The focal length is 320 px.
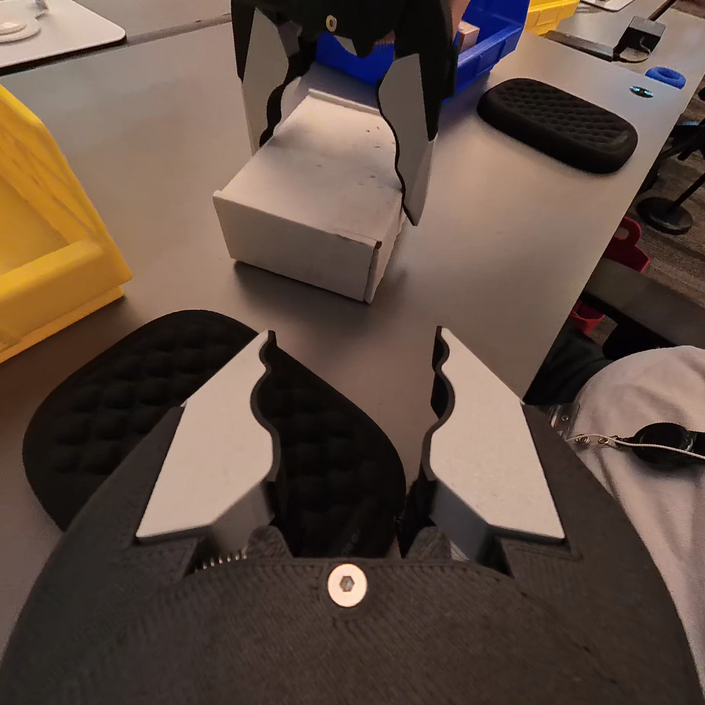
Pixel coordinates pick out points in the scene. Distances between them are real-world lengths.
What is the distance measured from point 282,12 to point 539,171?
303 mm

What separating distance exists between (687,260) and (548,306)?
6.003 feet

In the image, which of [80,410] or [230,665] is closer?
[230,665]

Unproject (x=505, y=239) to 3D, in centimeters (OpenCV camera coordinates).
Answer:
(13.7, -10.1, 29.1)

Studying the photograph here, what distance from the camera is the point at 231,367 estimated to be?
108mm

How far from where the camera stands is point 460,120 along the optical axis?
397 millimetres

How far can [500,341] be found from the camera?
0.232 metres

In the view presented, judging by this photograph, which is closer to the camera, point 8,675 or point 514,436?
point 8,675

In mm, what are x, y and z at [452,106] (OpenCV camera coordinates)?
(126, -308, 413)

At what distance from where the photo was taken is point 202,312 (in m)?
0.203

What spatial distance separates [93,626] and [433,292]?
24.1 centimetres

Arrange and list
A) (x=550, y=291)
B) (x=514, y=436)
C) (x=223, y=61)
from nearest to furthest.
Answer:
(x=514, y=436), (x=550, y=291), (x=223, y=61)

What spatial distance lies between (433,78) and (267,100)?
10.4 cm

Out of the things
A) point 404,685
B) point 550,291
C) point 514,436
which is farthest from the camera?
point 550,291

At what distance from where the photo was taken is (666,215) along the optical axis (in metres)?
1.528

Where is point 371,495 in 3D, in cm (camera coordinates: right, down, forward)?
(0.9, 6.9, 15.4)

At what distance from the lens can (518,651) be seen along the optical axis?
1.66 inches

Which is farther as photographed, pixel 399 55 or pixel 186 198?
pixel 186 198

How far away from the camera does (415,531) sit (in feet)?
0.535

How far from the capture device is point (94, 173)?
0.924 feet

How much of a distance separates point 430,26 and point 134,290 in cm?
22.7

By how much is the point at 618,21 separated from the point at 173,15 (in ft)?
3.258

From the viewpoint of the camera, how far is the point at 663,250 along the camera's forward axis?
1.457 metres
